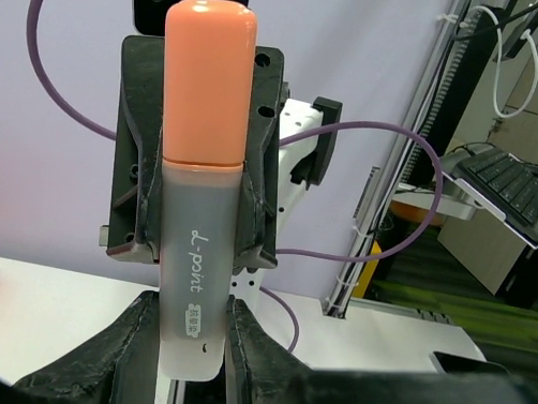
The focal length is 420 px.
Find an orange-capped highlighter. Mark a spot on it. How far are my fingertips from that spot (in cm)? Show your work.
Where the fingertips would meet: at (192, 306), depth ≈ 14.9 cm
Orange-capped highlighter: at (208, 32), depth ≈ 9.8 cm
Ahead = object depth − fingertip depth = 9.8 − 14.9 = -5.1 cm
Right of the fingertips ≈ 0.6 cm
Down from the fingertips ≈ -7.0 cm
Straight-line distance = √(ahead² + right² + down²) = √((-5.1)² + 0.6² + (-7.0)²) = 8.7 cm
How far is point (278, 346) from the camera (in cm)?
9.8
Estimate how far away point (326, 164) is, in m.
0.530
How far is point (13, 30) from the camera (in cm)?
65.9
